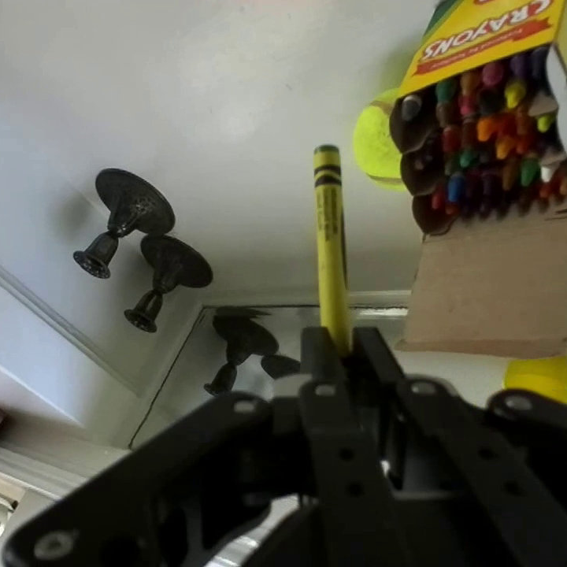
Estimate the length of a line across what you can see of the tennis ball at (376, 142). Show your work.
Actual span ≈ 5.1 cm
Endpoints: (372, 100), (381, 186)
Apparent span = √((381 - 372)² + (186 - 100)²) = 86 px
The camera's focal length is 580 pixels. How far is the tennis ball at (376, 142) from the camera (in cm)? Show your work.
Depth = focal length × actual span / apparent span = 580 × 5.1 / 86 = 34.4 cm
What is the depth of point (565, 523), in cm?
7.8
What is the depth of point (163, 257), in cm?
64.8
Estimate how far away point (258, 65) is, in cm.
40.2
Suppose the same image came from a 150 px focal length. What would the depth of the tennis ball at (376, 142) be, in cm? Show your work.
Depth = focal length × actual span / apparent span = 150 × 5.1 / 86 = 8.9 cm
